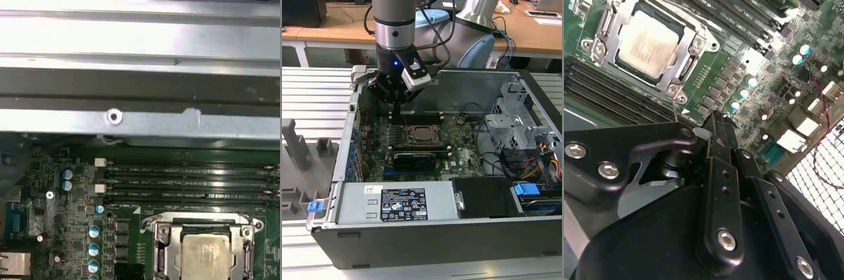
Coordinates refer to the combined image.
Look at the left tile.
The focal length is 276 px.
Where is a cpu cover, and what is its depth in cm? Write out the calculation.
Pixel: (202, 223)
Edge pixels: (151, 256), (253, 259)
Span in the image = √((253 − 151)² + (259 − 256)²) = 102 px
True span ≈ 8.4 cm
Distance = focal length × true span / span in the image = 276 × 8.4 / 102 = 22.7 cm
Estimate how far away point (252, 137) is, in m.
0.081
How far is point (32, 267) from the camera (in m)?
0.208
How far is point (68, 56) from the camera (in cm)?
25.7
